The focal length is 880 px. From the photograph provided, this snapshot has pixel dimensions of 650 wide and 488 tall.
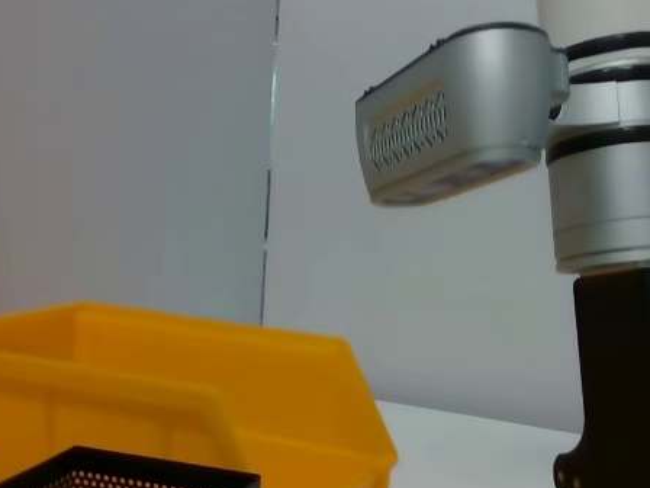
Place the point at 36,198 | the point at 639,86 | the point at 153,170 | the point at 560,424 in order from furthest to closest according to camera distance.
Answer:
the point at 560,424, the point at 153,170, the point at 36,198, the point at 639,86

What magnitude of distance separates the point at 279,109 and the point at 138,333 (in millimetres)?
402

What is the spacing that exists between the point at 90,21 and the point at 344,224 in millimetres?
335

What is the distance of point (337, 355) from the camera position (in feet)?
1.587

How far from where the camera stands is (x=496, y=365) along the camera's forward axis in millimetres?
828

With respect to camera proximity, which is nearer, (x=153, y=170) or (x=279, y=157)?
(x=153, y=170)

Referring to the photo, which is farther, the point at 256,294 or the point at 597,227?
the point at 256,294

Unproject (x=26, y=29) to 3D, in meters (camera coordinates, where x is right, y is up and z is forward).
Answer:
(-0.187, 0.135, 0.566)

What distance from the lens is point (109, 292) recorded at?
665 millimetres

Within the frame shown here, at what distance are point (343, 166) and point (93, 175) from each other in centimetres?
29.3

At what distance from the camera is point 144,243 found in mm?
701

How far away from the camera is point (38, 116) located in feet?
1.909

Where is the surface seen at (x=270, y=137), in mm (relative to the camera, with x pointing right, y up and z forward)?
(-54, 107, 885)

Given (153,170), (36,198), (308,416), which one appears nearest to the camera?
(308,416)

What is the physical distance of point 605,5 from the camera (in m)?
0.331

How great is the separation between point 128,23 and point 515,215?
0.380 m

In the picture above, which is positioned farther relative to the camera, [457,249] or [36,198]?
[457,249]

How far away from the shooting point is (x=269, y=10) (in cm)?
85.9

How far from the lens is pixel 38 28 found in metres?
0.575

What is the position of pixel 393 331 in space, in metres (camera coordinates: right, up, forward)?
(0.067, -0.086, 0.859)

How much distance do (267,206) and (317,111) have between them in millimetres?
108

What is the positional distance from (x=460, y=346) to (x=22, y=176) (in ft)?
1.446

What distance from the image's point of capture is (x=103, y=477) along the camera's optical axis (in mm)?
314
